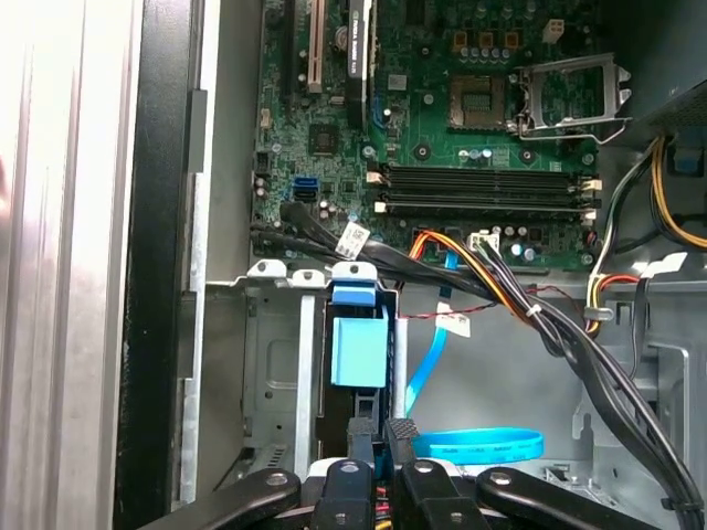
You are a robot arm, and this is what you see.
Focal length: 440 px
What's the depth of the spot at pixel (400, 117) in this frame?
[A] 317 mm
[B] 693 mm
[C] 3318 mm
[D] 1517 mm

[A]

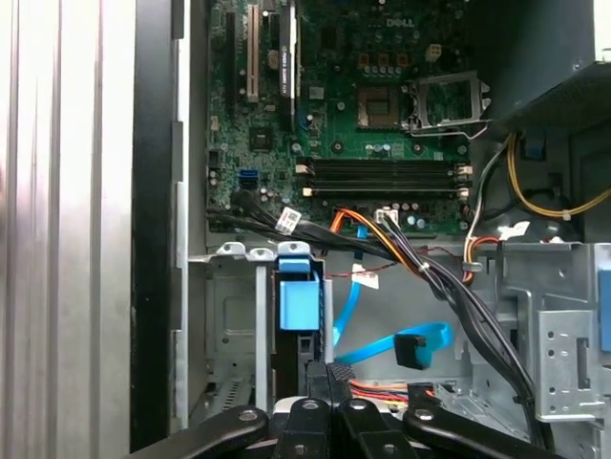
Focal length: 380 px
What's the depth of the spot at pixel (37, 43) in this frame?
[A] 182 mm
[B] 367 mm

[B]

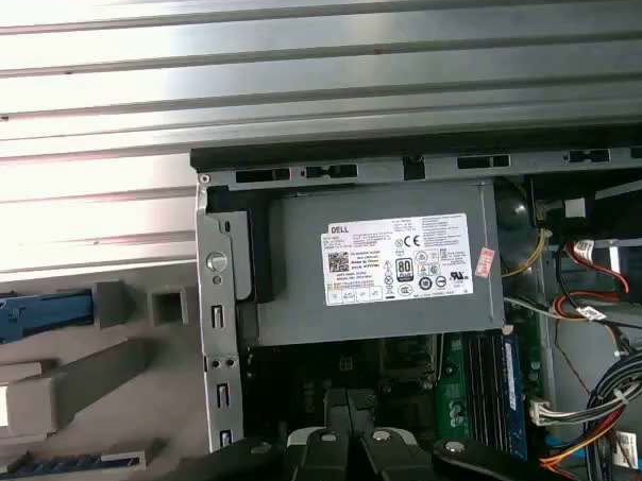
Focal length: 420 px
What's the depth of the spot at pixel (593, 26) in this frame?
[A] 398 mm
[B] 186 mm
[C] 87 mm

[A]

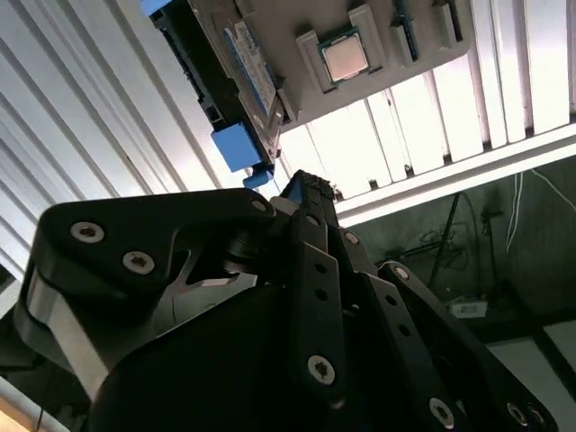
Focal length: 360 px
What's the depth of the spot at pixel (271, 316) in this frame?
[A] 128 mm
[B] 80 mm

[B]

